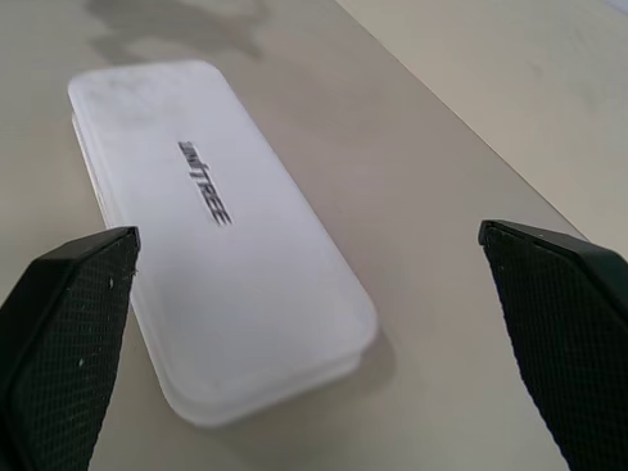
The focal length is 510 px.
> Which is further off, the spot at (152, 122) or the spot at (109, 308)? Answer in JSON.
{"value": "spot at (152, 122)"}
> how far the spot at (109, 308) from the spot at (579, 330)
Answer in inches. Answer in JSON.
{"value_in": 2.9}
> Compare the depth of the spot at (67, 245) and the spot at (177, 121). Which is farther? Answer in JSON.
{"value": "spot at (177, 121)"}
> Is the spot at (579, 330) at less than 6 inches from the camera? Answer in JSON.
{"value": true}
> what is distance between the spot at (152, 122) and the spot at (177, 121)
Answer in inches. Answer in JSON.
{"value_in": 0.6}
